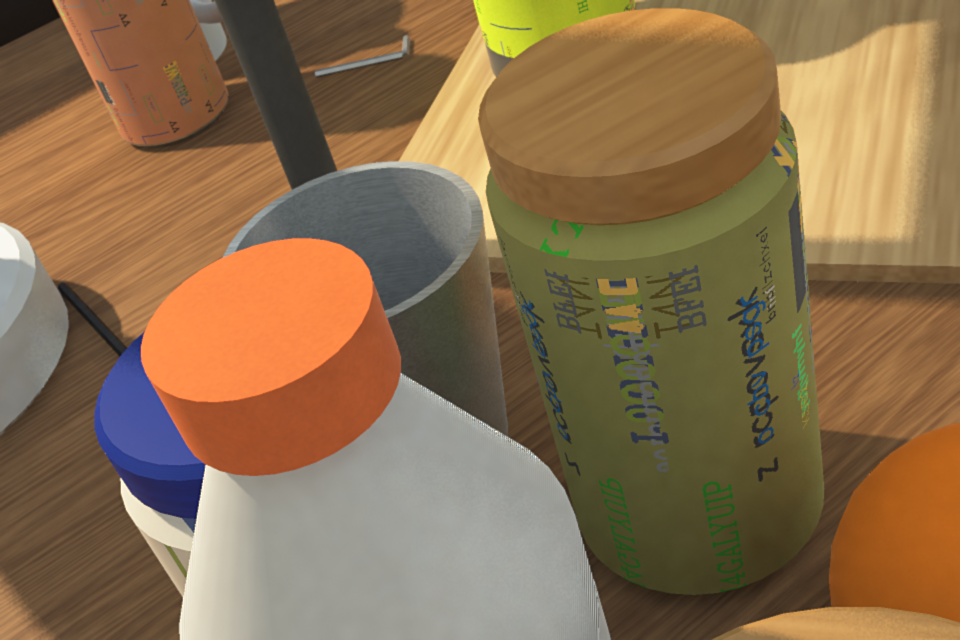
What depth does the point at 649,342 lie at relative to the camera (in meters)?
0.249

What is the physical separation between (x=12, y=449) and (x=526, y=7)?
249 mm

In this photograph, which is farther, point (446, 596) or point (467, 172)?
point (467, 172)

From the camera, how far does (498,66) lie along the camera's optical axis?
1.664ft

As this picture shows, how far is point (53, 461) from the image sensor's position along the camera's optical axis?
0.408 metres

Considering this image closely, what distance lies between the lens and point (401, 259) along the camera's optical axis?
1.189ft

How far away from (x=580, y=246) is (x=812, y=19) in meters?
0.298

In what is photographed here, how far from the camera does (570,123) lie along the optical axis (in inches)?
9.38

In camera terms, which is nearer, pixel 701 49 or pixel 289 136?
pixel 701 49

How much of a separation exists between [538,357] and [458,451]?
11.1 centimetres

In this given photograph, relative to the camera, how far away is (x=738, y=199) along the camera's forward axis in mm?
236

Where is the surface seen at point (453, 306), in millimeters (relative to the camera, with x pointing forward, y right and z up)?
(307, -7, 3)

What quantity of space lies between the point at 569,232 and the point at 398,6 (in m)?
0.396

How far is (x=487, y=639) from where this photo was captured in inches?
6.40

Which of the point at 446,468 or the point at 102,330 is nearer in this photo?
the point at 446,468

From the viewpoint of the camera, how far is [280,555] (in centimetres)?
15.6

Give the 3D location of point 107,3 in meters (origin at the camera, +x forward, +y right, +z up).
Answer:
(0.504, -0.153, 0.130)
